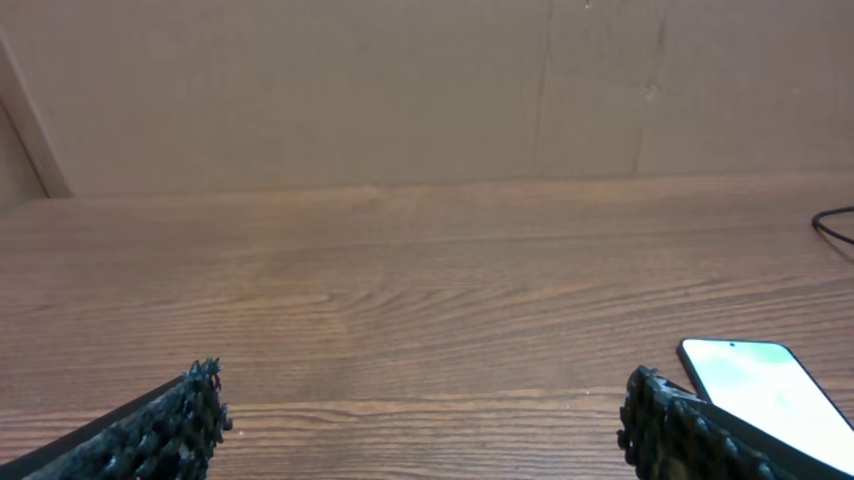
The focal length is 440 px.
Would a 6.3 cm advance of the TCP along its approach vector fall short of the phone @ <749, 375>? Yes
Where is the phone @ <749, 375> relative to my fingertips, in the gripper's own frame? 22.1 cm to the right; 14.0 cm down; 15.3 cm forward
